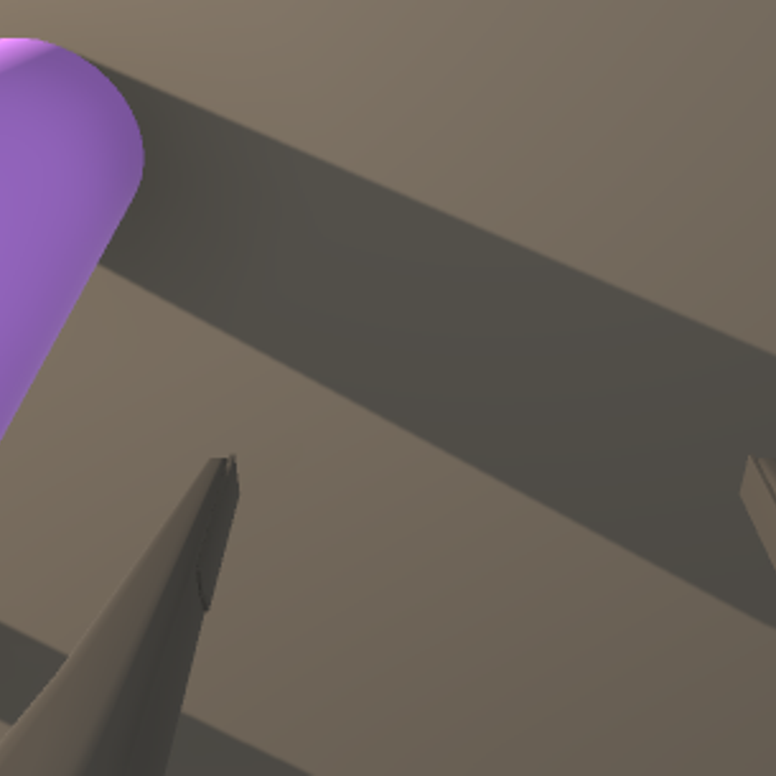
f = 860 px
- how much distance between gripper fingers and the surface at column 265, row 390
Round it.
- 5 inches
- left or right of the jaws: the surface at column 342, row 642
- left
- What direction, left or right, puts the gripper in line with the surface at column 67, row 385?
- left
- Along the gripper's pointing direction, would the surface at column 67, row 385 lie beyond a 5 inches advance? (Y/N)
- N
